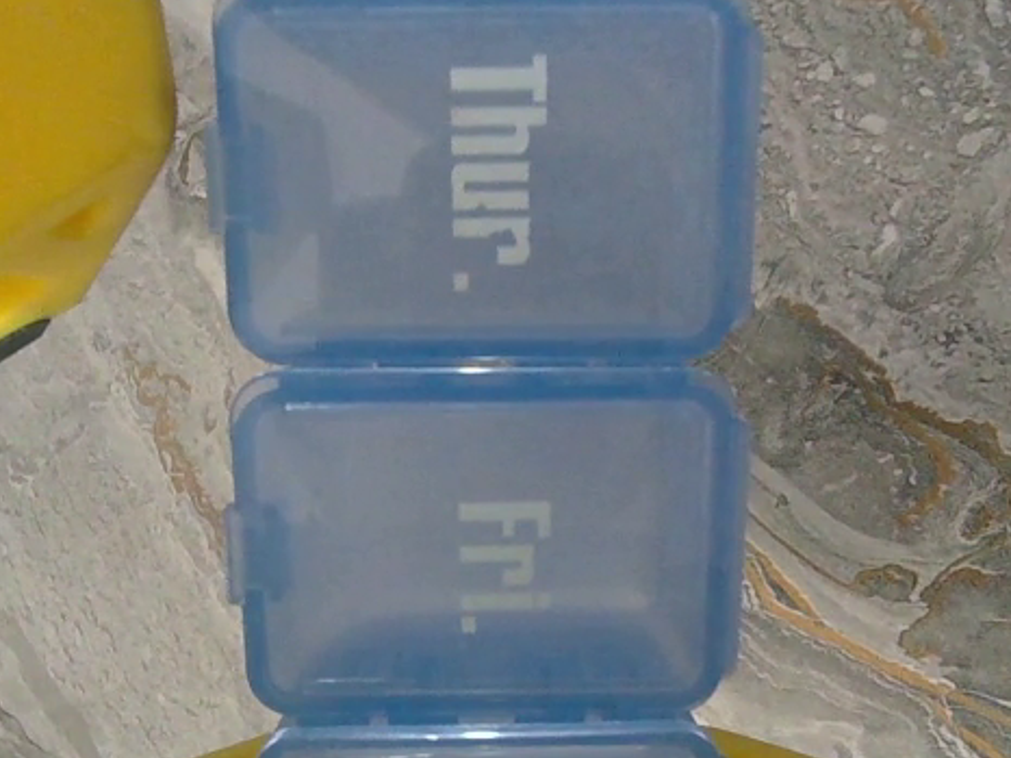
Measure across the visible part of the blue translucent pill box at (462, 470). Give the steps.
True size ≈ 3.9 cm
Edges: (235, 470), (747, 470)
Apparent size = 747 - 235 = 512 px
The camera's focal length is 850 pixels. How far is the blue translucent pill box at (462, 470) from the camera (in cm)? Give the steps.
Distance = focal length * true size / apparent size = 850 * 3.9 / 512 = 6.5 cm
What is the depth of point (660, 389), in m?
0.063
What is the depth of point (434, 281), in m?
0.062
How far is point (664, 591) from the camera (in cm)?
6.5
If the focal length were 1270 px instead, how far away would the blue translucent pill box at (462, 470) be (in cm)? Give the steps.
Distance = focal length * true size / apparent size = 1270 * 3.9 / 512 = 9.7 cm
